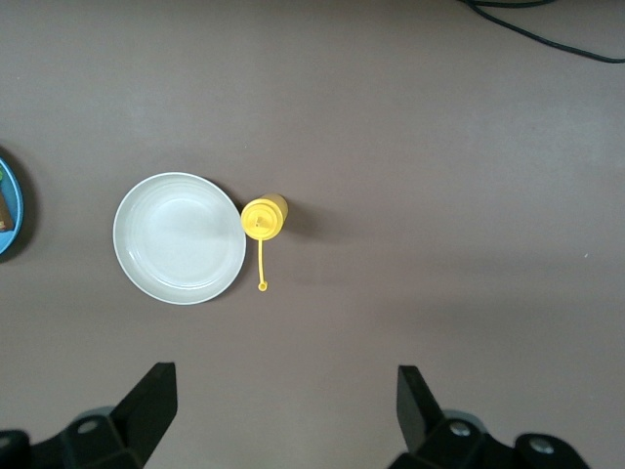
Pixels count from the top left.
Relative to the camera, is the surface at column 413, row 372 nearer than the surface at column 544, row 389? yes
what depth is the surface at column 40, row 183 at 574 millimeters
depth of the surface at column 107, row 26 532 millimeters
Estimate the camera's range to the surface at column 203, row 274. 578 millimeters
